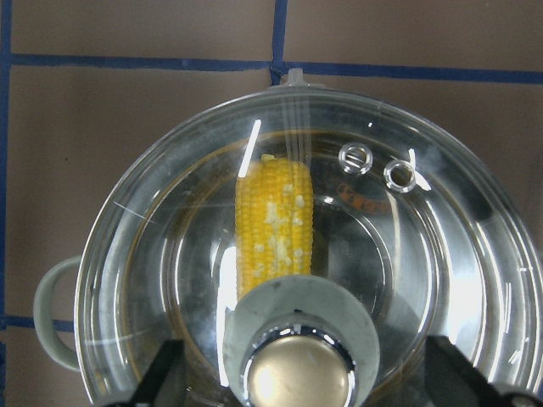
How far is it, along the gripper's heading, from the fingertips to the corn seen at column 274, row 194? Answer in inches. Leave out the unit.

4

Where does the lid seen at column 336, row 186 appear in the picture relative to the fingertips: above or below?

above

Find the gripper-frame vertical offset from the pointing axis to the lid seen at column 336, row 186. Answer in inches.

2 up

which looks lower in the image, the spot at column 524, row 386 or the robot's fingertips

the spot at column 524, row 386

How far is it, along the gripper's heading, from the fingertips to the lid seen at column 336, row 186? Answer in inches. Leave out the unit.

5

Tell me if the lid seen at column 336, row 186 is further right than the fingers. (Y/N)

Y

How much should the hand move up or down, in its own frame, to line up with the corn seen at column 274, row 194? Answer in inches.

2 up

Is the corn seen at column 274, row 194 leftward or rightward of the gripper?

left

